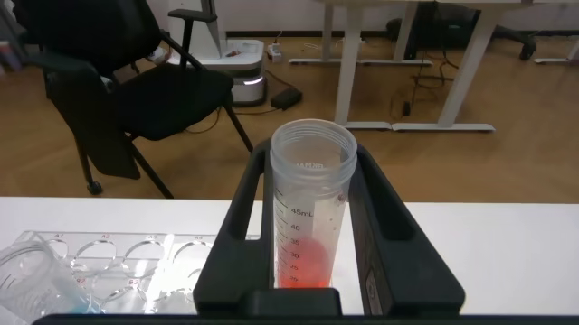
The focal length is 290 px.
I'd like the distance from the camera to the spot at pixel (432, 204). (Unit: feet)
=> Close to 1.1 feet.
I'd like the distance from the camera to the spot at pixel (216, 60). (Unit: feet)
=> Close to 5.7 feet.
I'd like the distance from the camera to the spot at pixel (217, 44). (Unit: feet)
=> Close to 5.6 feet.
